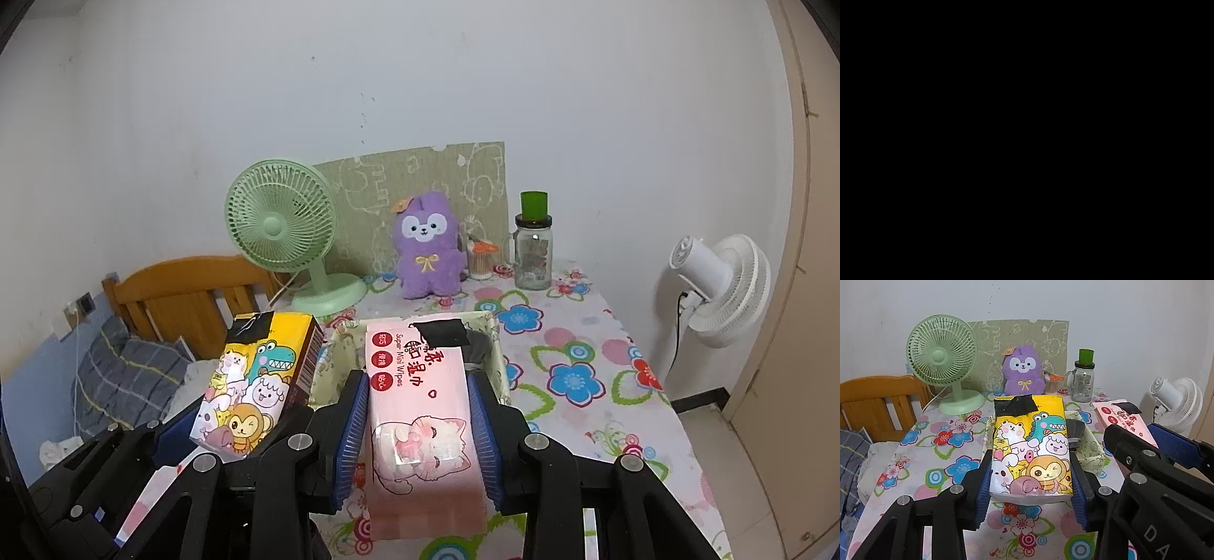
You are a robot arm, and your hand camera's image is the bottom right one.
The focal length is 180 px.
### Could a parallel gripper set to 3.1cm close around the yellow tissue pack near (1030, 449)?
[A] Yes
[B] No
B

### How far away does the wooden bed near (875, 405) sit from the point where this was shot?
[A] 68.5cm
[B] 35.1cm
A

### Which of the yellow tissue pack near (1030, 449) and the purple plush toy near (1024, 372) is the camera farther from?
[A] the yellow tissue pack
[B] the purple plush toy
B

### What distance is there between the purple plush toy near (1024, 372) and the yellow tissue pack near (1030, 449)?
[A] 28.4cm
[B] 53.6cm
B

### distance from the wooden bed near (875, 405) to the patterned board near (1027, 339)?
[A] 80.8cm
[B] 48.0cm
A

